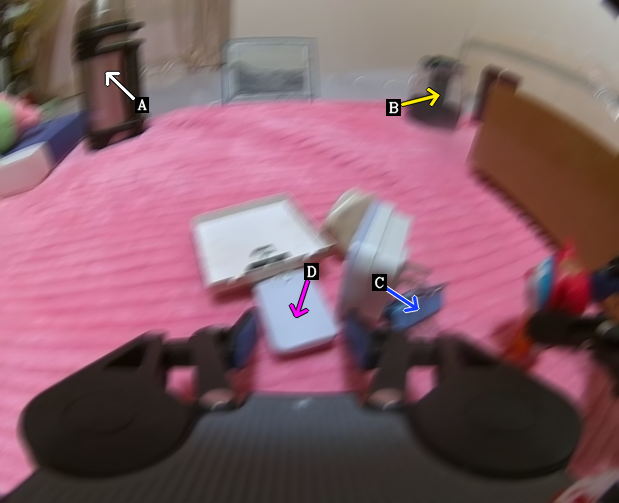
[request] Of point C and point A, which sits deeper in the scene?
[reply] Point A.
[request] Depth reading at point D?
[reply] Approximately 7 inches.
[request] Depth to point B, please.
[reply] Approximately 20 inches.
